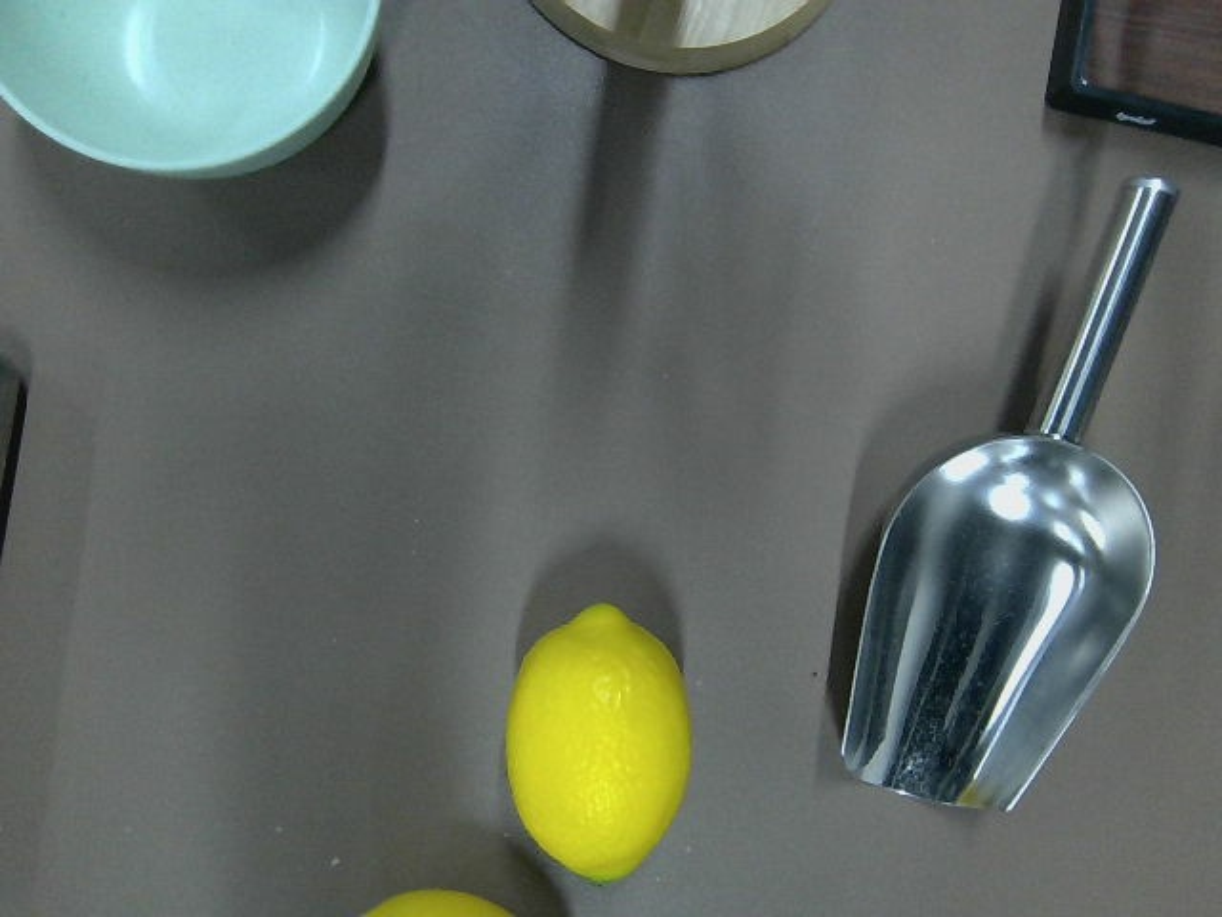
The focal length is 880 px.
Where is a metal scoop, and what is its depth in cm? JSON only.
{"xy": [1016, 554], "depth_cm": 32.2}
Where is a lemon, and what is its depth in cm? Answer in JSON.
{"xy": [600, 726], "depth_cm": 28.0}
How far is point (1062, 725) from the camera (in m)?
0.323
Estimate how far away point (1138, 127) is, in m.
0.357
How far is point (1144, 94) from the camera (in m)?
0.350
